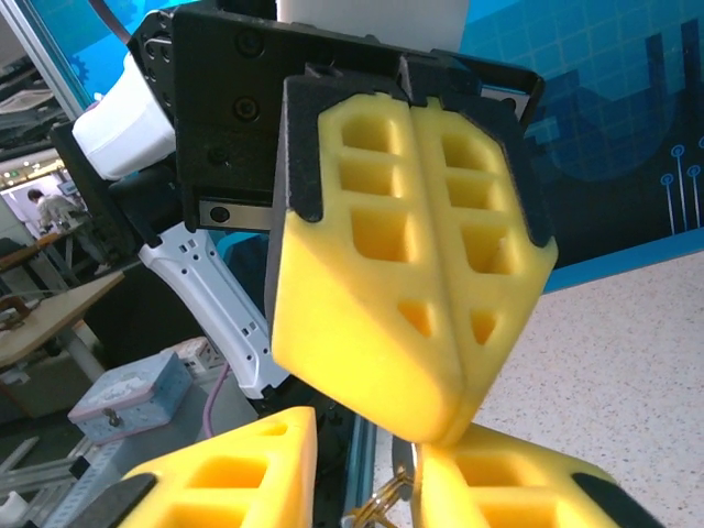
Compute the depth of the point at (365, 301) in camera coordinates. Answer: Around 65 mm.
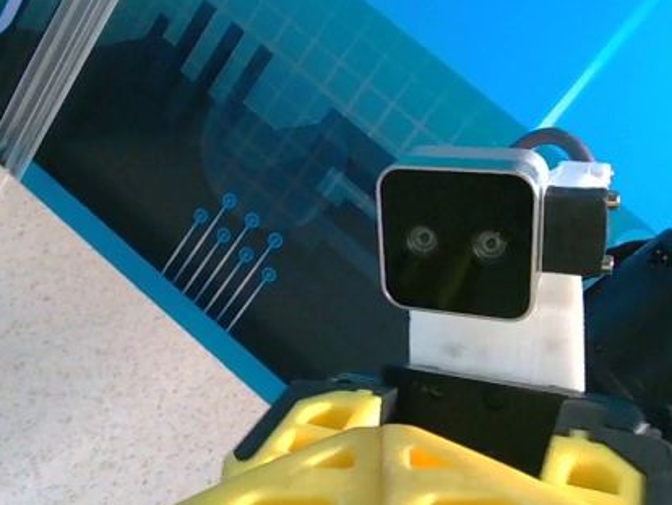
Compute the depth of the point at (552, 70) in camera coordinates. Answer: Around 614 mm.
